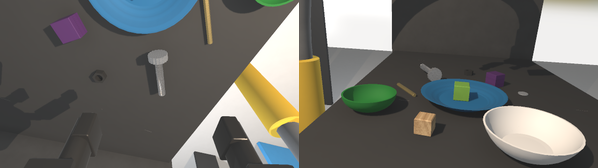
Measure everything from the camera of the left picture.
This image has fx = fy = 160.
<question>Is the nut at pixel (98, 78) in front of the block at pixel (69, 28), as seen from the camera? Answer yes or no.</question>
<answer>no</answer>
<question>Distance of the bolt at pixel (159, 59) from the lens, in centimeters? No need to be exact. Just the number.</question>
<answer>29</answer>
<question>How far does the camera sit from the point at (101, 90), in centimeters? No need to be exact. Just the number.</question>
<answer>39</answer>
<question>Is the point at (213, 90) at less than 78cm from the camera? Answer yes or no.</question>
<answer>yes</answer>
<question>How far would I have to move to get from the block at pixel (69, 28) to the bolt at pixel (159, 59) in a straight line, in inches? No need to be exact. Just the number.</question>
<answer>6</answer>
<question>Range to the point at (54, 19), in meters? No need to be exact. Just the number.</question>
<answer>0.29</answer>
